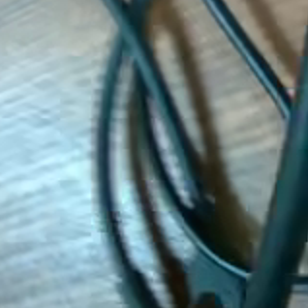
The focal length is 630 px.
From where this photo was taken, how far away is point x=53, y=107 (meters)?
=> 0.160m from the camera.
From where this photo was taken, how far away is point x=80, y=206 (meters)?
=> 0.156m from the camera.
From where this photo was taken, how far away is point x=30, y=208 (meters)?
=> 0.164m from the camera.
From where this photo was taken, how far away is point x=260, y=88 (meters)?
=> 0.132m from the camera.
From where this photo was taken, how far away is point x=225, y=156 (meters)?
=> 0.137m from the camera.
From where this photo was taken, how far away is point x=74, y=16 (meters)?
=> 0.156m from the camera.
